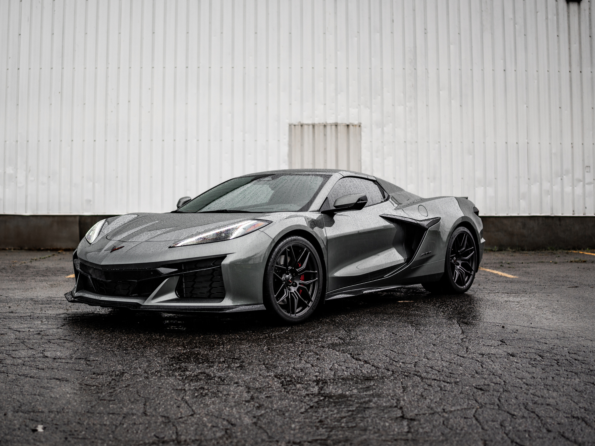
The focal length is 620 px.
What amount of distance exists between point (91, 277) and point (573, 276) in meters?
6.11

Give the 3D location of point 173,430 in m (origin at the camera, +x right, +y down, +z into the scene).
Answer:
(-0.49, 0.82, 2.41)

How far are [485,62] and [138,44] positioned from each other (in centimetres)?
724

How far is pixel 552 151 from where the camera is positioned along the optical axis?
1326 cm

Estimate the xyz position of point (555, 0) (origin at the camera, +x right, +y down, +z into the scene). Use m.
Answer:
(5.43, -4.70, 13.45)

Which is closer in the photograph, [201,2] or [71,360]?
[71,360]

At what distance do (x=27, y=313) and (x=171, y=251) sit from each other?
5.29ft

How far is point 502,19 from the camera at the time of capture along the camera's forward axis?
13262mm

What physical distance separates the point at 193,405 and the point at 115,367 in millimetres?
812

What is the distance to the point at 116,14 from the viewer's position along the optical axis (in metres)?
12.7

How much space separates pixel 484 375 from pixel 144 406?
5.69 ft

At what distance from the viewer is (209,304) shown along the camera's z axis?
412 cm

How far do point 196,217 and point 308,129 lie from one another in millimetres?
8242

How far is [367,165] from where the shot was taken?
42.3 ft

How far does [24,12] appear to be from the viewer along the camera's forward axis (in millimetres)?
12651

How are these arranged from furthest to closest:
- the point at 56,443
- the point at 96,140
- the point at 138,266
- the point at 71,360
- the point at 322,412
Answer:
the point at 96,140 > the point at 138,266 > the point at 71,360 > the point at 322,412 > the point at 56,443

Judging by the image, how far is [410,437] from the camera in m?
2.40

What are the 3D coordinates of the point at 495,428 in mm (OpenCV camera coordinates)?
(776, 810, 2503)

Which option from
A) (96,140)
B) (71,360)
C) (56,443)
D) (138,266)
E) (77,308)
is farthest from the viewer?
(96,140)

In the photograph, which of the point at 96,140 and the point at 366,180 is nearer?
the point at 366,180

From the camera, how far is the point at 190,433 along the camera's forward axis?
2.38 meters

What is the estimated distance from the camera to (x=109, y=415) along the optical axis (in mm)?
2558

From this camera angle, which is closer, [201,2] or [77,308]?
[77,308]
